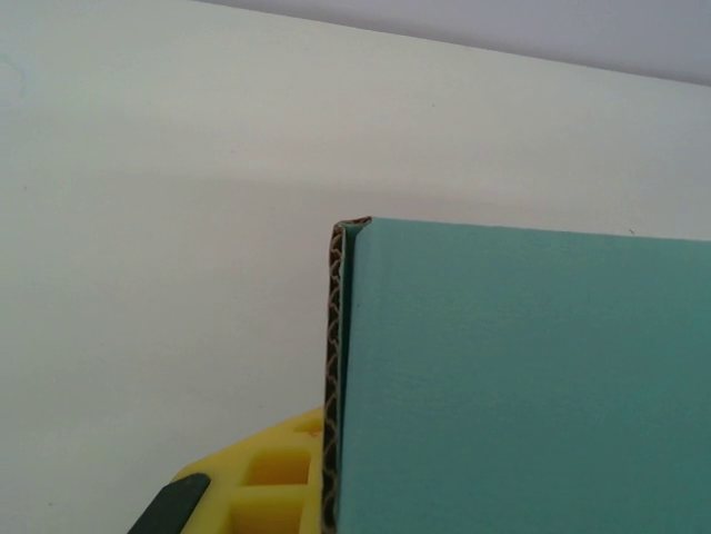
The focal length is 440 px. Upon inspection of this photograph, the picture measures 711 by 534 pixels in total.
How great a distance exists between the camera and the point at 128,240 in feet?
0.903

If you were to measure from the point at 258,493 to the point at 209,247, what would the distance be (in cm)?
24.1

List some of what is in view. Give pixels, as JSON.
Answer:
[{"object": "teal-green corrugated-card box", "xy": [522, 379]}]

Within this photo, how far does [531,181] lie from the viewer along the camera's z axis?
38.4cm

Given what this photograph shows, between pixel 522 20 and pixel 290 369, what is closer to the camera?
pixel 290 369

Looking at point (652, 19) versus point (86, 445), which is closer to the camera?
point (86, 445)

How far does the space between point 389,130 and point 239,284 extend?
19.6 cm

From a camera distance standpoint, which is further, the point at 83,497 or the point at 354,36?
the point at 354,36

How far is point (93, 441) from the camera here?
0.216 metres

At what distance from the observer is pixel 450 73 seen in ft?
1.451

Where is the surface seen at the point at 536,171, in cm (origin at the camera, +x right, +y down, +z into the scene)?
(16.7, -8.6, 39.3)

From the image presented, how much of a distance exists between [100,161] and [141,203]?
0.152 ft

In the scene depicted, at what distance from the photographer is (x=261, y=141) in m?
0.341

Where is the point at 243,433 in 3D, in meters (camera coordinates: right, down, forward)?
(-0.058, 0.089, 0.233)

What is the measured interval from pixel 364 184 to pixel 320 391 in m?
0.165

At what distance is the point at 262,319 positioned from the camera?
26.8 cm

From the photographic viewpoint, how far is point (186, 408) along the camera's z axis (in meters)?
0.233

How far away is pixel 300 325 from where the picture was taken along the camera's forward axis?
27.1cm
